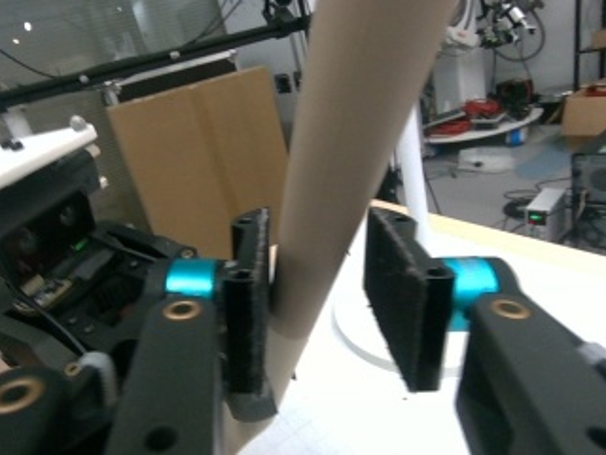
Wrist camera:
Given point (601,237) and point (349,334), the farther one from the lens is point (601,237).
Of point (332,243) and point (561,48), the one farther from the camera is point (561,48).
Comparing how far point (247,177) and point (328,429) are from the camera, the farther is point (247,177).
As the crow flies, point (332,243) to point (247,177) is one hundred ninety-four centimetres.
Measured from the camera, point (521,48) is three hundred twenty-three centimetres away.
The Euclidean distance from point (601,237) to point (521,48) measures two hundred twenty-six centimetres.
